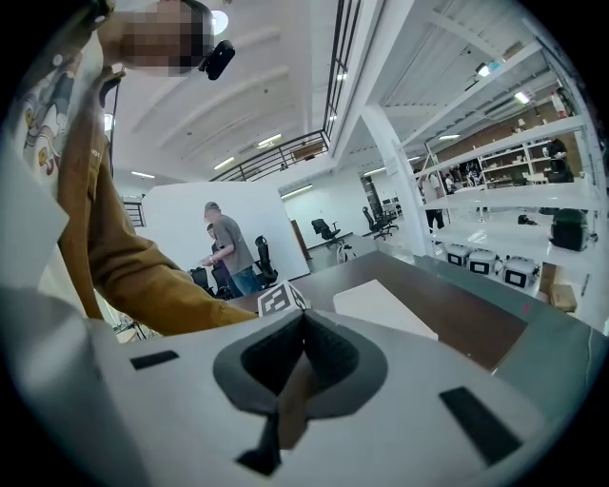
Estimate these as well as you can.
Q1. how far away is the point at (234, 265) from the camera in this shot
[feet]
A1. 5 ft

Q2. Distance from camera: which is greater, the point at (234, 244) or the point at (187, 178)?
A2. The point at (187, 178)

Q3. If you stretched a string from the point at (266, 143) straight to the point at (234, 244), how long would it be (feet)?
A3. 23 ft

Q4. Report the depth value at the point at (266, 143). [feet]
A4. 21 ft

